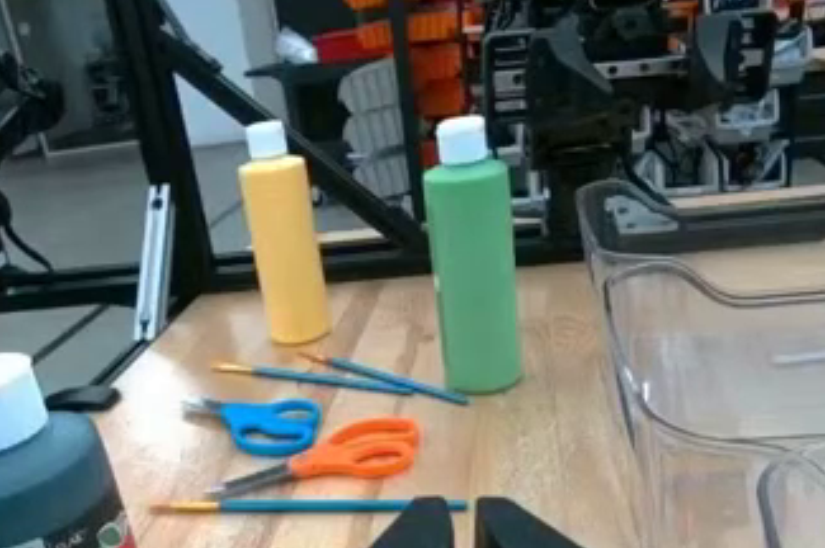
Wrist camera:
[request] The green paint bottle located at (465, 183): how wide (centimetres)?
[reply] 4.6 cm wide.
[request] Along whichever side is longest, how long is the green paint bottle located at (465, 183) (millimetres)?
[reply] Estimated 164 mm.
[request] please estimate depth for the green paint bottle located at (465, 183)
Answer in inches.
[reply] About 17.9 in from the camera.
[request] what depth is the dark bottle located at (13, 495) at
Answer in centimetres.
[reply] 20.1 cm or so.
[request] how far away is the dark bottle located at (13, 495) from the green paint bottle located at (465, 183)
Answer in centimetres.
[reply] ~32.0 cm
